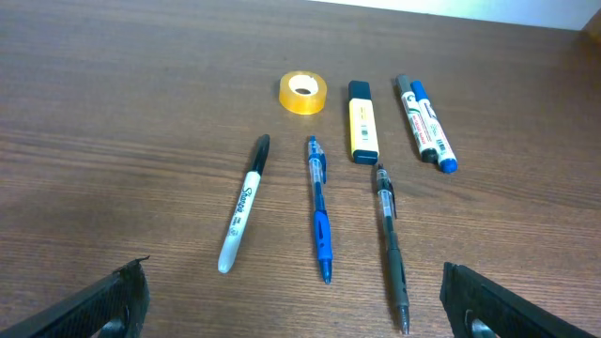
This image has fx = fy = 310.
To fit around the tape roll, the fingers should spread 2 in.
The span of the yellow highlighter from edge to edge is 1 in.
